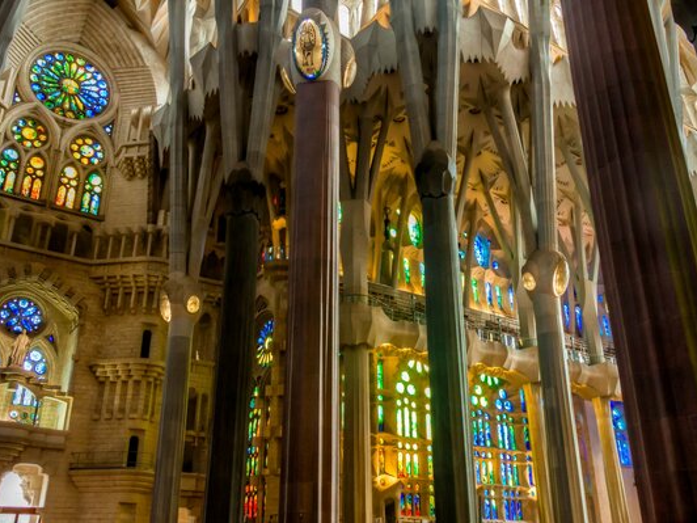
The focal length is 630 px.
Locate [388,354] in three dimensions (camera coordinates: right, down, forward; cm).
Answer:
(119, 276, 1864)

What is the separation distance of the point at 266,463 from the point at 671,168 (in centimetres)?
1476

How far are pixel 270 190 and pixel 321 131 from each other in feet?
37.8

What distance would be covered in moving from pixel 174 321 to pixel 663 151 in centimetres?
1317

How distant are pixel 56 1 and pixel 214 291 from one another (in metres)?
12.0

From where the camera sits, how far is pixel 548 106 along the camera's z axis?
55.2 feet

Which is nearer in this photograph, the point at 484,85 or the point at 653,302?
the point at 653,302

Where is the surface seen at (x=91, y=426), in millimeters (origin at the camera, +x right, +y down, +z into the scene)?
(-7835, 5025, 19087)

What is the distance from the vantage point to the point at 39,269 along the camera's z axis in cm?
1972

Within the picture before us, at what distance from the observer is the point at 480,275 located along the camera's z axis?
2569 cm

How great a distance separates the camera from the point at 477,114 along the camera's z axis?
20.1 metres

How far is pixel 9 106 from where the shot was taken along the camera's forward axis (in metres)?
21.2

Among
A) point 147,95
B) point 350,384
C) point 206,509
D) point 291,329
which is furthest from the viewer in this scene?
point 147,95

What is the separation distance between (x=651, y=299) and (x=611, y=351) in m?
22.6

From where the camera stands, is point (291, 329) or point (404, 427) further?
point (404, 427)

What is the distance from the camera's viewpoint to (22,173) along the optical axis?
21.1m

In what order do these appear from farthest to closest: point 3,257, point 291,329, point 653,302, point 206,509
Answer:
point 3,257, point 206,509, point 291,329, point 653,302

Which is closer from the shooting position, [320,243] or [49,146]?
[320,243]

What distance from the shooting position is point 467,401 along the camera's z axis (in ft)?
40.6

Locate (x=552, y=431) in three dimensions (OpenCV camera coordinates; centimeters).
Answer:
(487, 407, 1504)

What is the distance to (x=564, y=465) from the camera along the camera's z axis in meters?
14.6

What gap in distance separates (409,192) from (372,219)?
190cm

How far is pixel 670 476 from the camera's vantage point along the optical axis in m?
5.34
